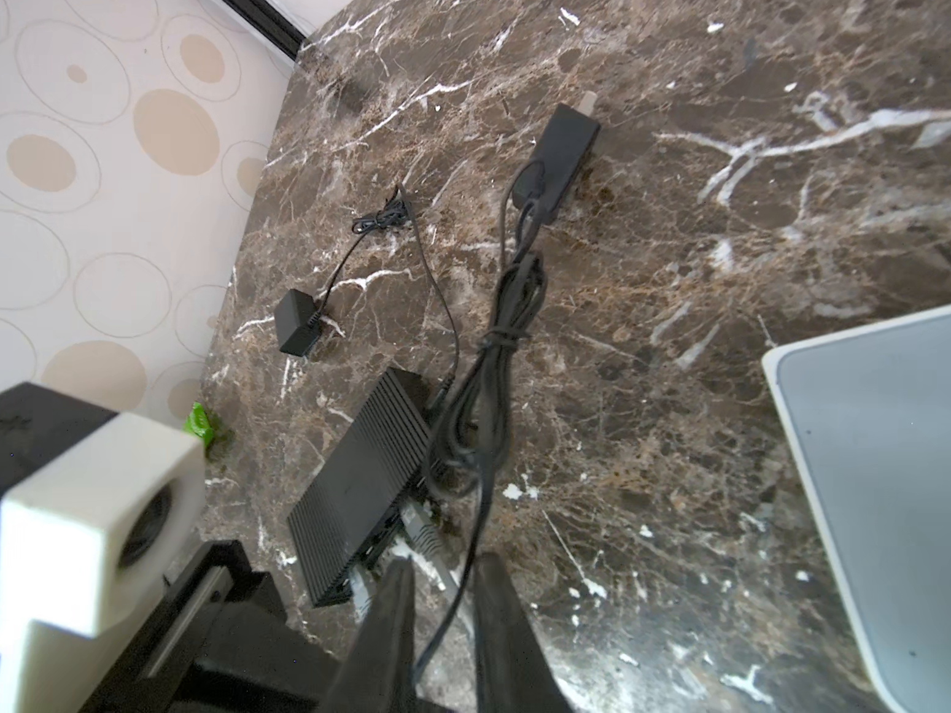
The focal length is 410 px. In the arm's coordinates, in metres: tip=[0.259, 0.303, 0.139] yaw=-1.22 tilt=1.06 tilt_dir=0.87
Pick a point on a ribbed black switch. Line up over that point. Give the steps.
Ribbed black switch: pixel (361, 487)
Spot straight below the gripper: (629, 548)
Offset right in the image ≈ -0.152 m
Offset up in the image ≈ 0.030 m
Image right, in the arm's axes = (cos(yaw), sin(yaw)) = (cos(-1.22), sin(-1.22)) = (0.344, -0.939)
Image up, in the arm's axes = (-sin(yaw), cos(yaw)) = (0.939, 0.344)
Move = offset right × image right + offset up × image up = -0.152 × (0.344, -0.939) + 0.030 × (0.939, 0.344) = (-0.024, 0.153) m
Target = tip + move = (0.259, 0.303) + (-0.024, 0.153) = (0.235, 0.456) m
Distance to move = √((-0.024)² + 0.153²) = 0.155 m
Lined up to begin with (within 0.02 m)? 0.155 ≥ 0.02, so no
